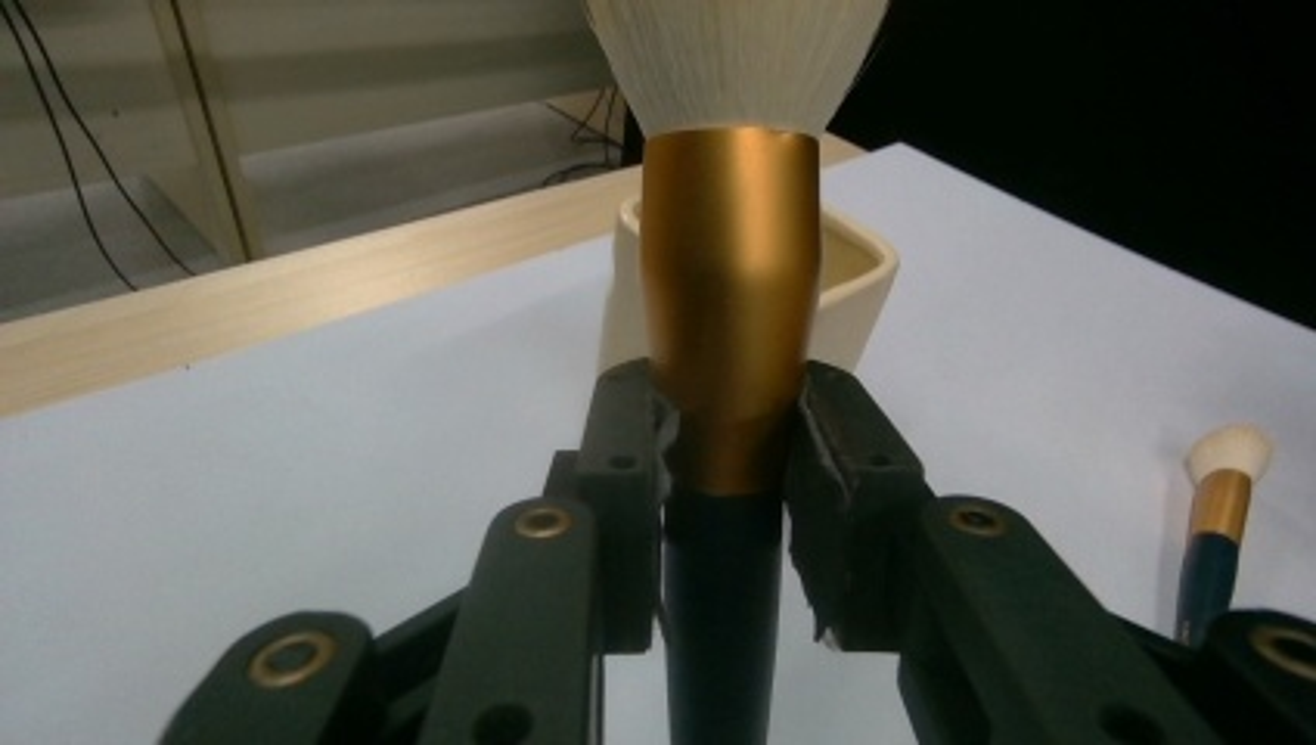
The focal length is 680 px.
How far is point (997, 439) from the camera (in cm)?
33.8
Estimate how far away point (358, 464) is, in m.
0.266
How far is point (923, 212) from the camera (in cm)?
52.9
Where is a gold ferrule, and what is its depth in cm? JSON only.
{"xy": [727, 206], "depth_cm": 7.6}
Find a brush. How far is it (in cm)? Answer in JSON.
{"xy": [1230, 454], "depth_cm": 32.1}
